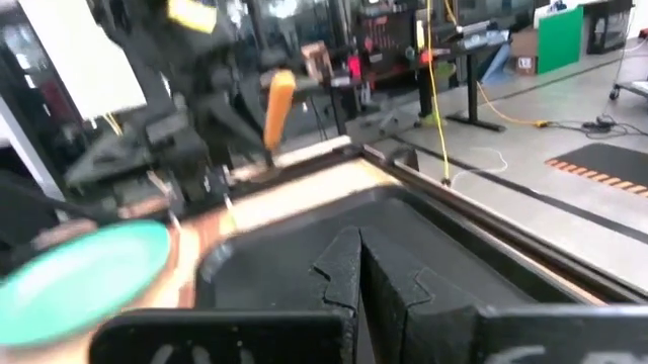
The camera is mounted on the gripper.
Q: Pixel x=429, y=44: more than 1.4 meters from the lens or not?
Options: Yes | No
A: Yes
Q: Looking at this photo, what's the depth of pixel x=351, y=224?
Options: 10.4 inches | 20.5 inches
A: 20.5 inches
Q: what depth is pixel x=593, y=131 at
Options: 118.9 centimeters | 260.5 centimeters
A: 260.5 centimeters
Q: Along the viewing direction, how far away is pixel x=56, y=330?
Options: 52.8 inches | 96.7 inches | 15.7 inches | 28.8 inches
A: 15.7 inches
